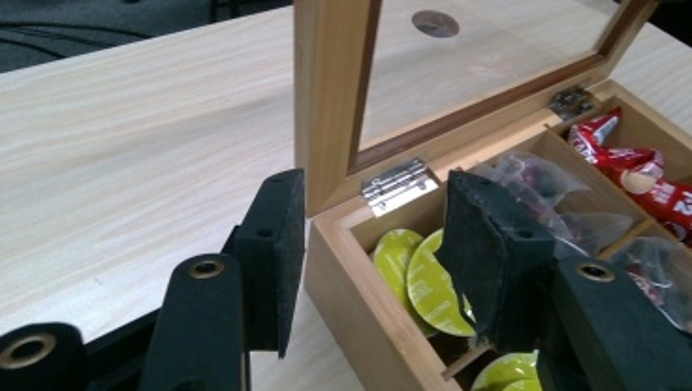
<question>What's the distance from my viewpoint to the counter at 104,164? (in millimetres)</question>
<answer>270mm</answer>
<question>The spot at pixel 76,250 and the yellow pods at 422,277: which is further from the camera?</question>
<answer>the spot at pixel 76,250</answer>
<question>If I'm looking through this camera, how far away is the spot at pixel 121,128? (in millimetres)</question>
<answer>289mm</answer>
<question>Give me the depth of the spot at pixel 382,250. (in millimetres)</question>
<answer>198mm</answer>
<question>The spot at pixel 42,79 or the spot at pixel 93,284: which one is farther away from the camera?</question>
<answer>the spot at pixel 42,79</answer>
<question>What depth would a depth sensor at the camera report for the spot at pixel 70,25? (in millimetres)</question>
<answer>1310mm</answer>
<question>depth of the spot at pixel 237,164
(in millimetres)</question>
<answer>284mm</answer>
